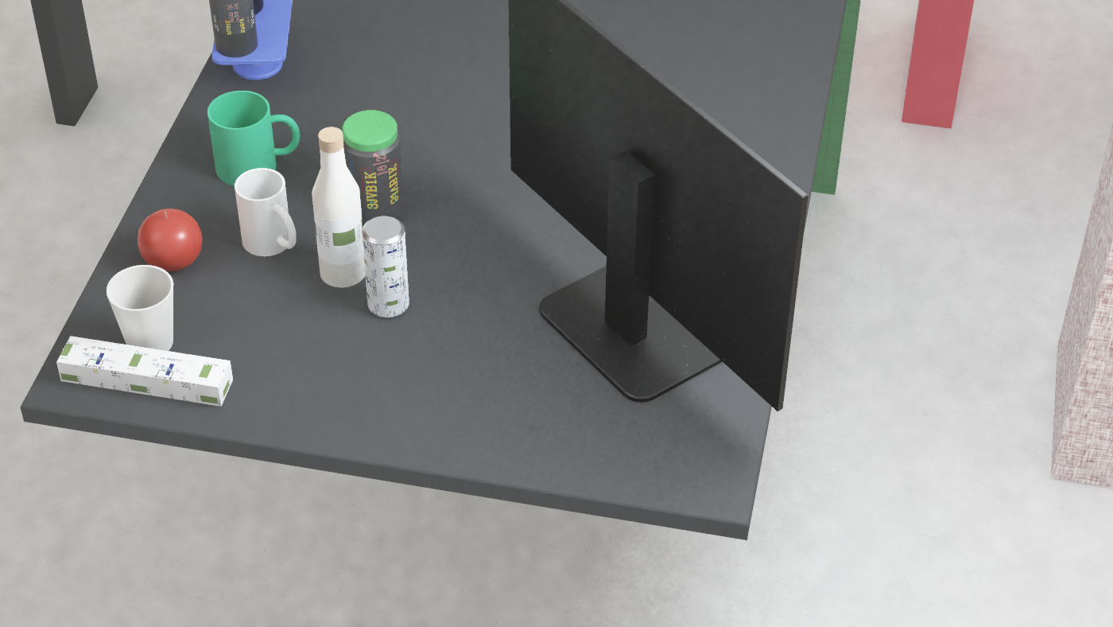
camera-to-monitor seen at (652, 213) distance (feet) = 8.1
farther from lens, the bottle seen at (337, 215) or the point at (1086, 390) = point at (1086, 390)
sensor-to-point at (788, 586) distance (feet) = 10.9
